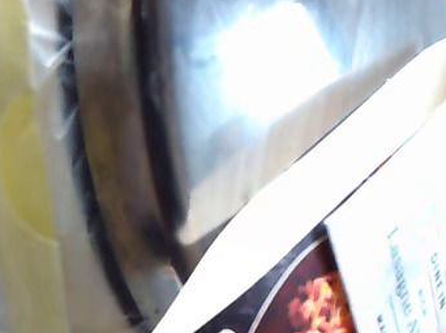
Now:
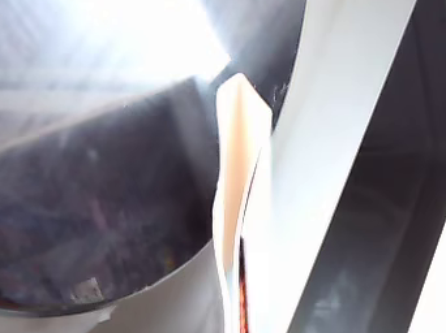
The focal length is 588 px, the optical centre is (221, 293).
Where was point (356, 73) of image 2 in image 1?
out of view
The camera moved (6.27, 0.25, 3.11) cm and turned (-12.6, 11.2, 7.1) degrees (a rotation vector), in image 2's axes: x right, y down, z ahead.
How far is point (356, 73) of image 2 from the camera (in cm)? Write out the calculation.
Same point in image 1: out of view, so can't triangulate
Depth by eye ≈ 36.4 cm
